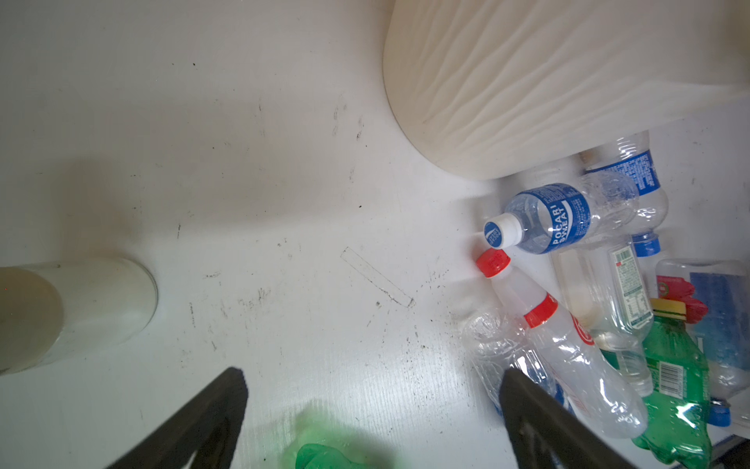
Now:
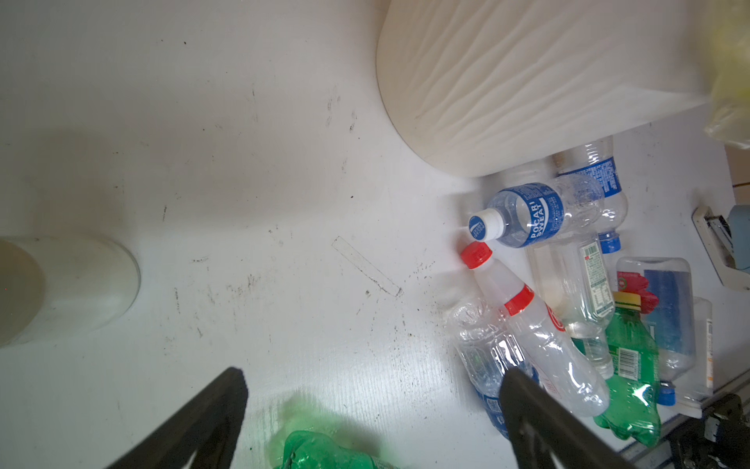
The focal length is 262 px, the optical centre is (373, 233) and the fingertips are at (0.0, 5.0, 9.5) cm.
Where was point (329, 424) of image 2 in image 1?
[341, 437]
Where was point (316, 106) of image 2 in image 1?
[323, 115]
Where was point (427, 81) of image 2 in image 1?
[432, 85]
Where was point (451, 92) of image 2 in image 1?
[458, 96]
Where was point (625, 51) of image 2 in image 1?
[648, 44]
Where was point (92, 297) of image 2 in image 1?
[111, 315]
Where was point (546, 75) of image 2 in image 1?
[558, 75]
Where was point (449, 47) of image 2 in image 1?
[451, 50]
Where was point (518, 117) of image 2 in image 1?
[530, 119]
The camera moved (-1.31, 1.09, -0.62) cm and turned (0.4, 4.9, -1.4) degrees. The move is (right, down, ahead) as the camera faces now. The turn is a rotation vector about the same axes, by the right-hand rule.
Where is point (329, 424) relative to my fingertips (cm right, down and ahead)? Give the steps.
In image 1: (341, 437)
Lens distortion: small
Corrected for the turn = (341, 437) rotated by (-0.4, -4.9, 1.4) degrees = (313, 442)
Shift in y = 442 - 424 = 18 px
Pixels from centre = 442 - 233 = 209 px
Depth = (focal length * move down - pixels from centre * move ahead) / shift = (262 * 1.09 - 209 * (-0.62)) / 18 = (285.58 - (-129.58)) / 18 = 415.16 / 18 = 23.1 cm
Right of the camera ≈ -3.9 cm
Down from the camera ≈ 15.8 cm
From the fingertips = (right, down, depth) - fingertips = (-3.9, 15.8, 23.1) - (0.0, 5.0, 9.5) = (-3.9, 10.8, 13.6) cm
Between the fingers? no
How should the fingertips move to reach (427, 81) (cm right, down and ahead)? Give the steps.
In image 1: (432, 85)
Lens distortion: small
Corrected for the turn = (432, 85) rotated by (-0.4, -4.9, 1.4) degrees = (412, 91)
Shift in x = 412 - 427 = -15 px
Pixels from centre = 412 - 373 = 39 px
Depth = (focal length * move right - pixels from centre * move ahead) / shift = (262 * (-1.31) - 39 * (-0.62)) / (-15) = (-343.22 - (-24.18)) / (-15) = -319.04 / (-15) = 21.3 cm
Right of the camera ≈ 4.4 cm
Down from the camera ≈ -11.6 cm
From the fingertips = (right, down, depth) - fingertips = (4.4, -11.6, 21.3) - (0.0, 5.0, 9.5) = (4.4, -16.6, 11.8) cm
Between the fingers? no
